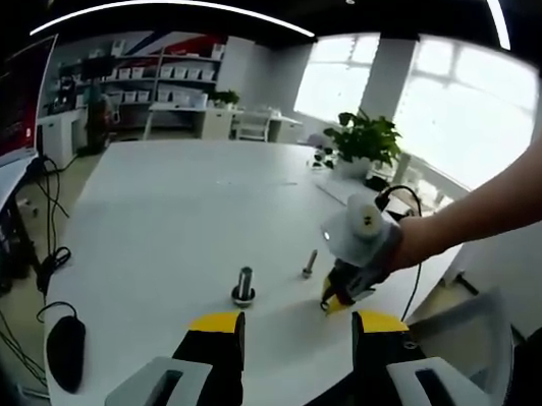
<question>Where in the image do you see a potted plant, and how far from the camera (in m)? Format: JSON</question>
<answer>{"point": [364, 138], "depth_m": 0.966}</answer>
<question>At which pixel can you see any tabletop, and how far away, in m? Format: JSON</question>
<answer>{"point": [160, 225], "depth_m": 0.424}</answer>
<question>what is distance of point <285, 231> to the camera
(in m) Format: JSON</question>
<answer>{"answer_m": 0.500}</answer>
<question>What depth does the camera see the stud located at <245, 284> at (m)? Format: JSON</question>
<answer>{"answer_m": 0.279}</answer>
